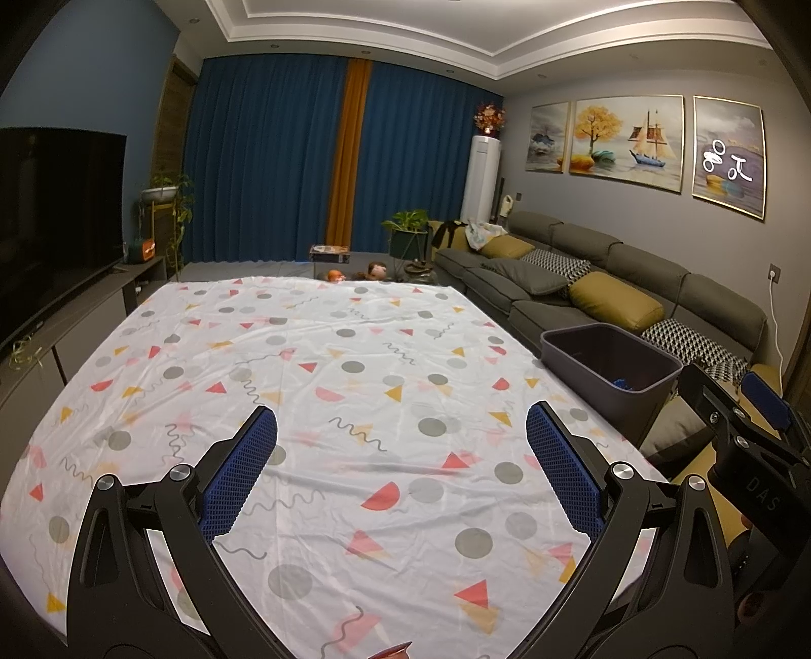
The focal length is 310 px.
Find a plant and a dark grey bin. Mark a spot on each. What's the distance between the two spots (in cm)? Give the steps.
Plant: pixel (406, 220), depth: about 160.9 cm
Dark grey bin: pixel (589, 358), depth: about 58.7 cm
Offset across the image: about 73.9 cm
Depth offset = 160.9 - 58.7 = 102.2 cm
Distance = sqrt(offset across the image^2 + depth offset^2) = sqrt(73.9^2 + 102.2^2) = 126.1 cm
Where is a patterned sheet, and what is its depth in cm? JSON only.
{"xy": [404, 511], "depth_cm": 23.1}
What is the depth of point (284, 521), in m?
0.200
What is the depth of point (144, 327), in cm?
41.8
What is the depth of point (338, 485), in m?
0.247
